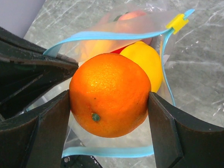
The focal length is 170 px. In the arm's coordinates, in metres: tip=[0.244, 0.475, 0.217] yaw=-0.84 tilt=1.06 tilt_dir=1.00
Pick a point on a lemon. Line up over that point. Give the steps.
Lemon: at (145, 61)
Spot straight below the gripper: (110, 95)
Gap right in the picture ≈ 0.010 m
Gap up in the picture ≈ 0.043 m
Picture right, in the arm's axes = (cos(yaw), sin(yaw)) = (cos(-0.84), sin(-0.84)) = (0.667, -0.745)
Picture up, in the arm's axes = (-sin(yaw), cos(yaw)) = (0.745, 0.667)
Move = gap right × picture right + gap up × picture up = 0.010 × (0.667, -0.745) + 0.043 × (0.745, 0.667) = (0.039, 0.021) m
Target = tip + move = (0.244, 0.475) + (0.039, 0.021) = (0.283, 0.496) m
Distance to move = √(0.039² + 0.021²) = 0.044 m
Lined up before moving (within 0.02 m)? 0.044 ≥ 0.02, so no
